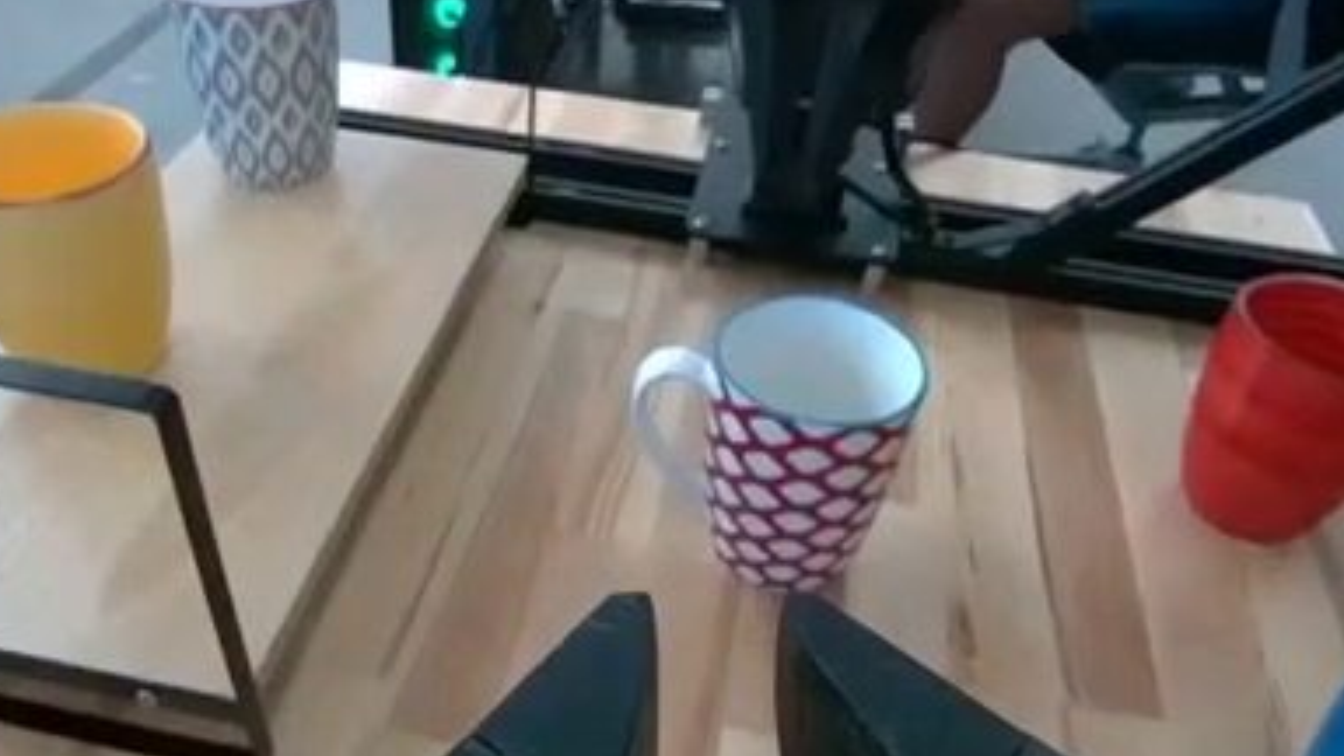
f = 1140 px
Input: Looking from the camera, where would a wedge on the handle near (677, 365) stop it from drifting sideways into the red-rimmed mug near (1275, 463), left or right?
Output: right
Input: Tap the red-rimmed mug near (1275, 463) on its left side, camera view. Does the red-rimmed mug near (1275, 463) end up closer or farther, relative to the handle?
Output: farther
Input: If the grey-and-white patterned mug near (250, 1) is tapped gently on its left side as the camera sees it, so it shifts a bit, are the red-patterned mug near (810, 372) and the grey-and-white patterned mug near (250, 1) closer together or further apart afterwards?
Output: closer together
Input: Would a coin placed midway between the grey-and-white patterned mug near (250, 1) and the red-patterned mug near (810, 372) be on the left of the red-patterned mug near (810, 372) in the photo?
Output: yes
